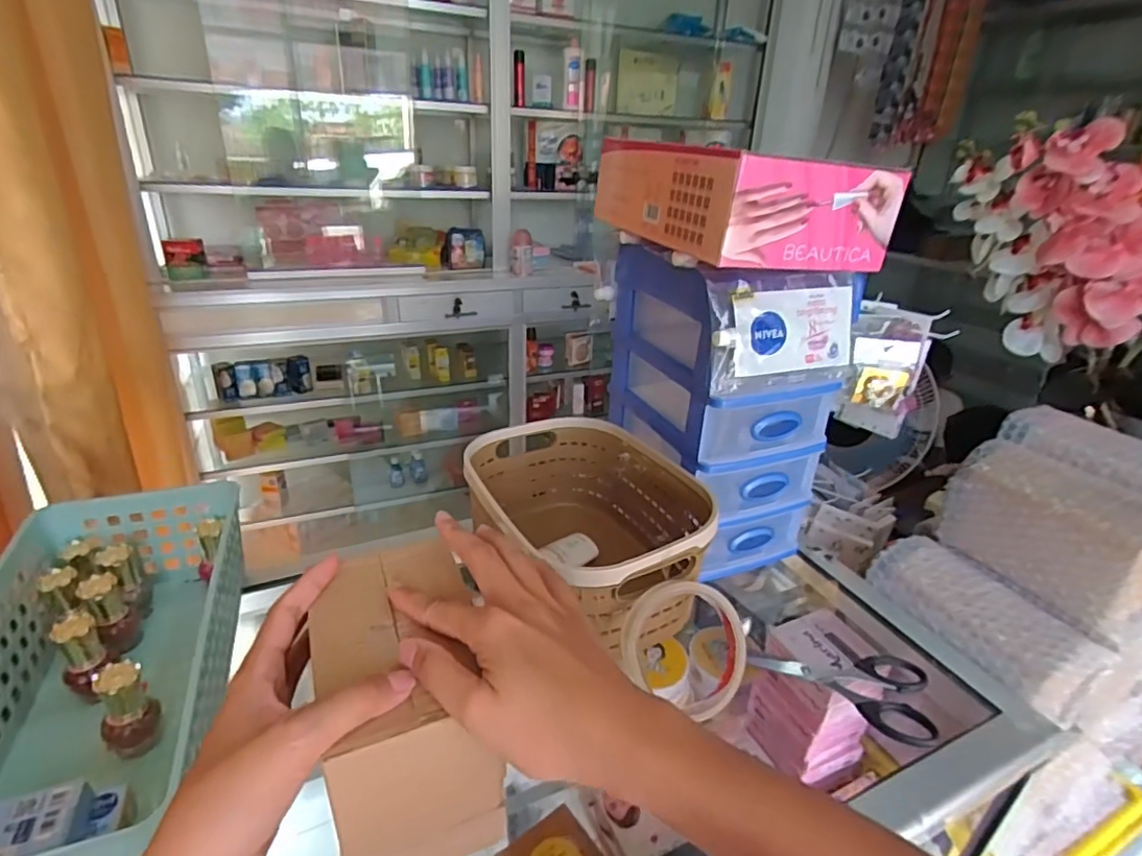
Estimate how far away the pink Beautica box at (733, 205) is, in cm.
46.3
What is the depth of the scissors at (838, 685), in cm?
44.6
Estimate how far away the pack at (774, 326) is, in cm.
43.6
